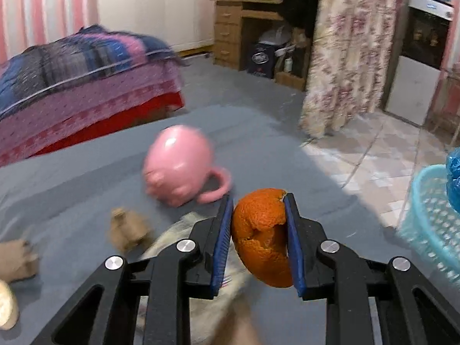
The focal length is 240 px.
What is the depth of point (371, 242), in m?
0.234
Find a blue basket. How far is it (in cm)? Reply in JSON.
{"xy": [446, 238], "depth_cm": 36.9}
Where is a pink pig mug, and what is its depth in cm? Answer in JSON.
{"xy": [178, 163], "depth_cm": 24.5}
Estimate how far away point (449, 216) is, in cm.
36.5
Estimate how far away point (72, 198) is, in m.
0.239
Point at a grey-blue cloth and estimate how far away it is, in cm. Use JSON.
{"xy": [60, 196], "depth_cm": 23.4}
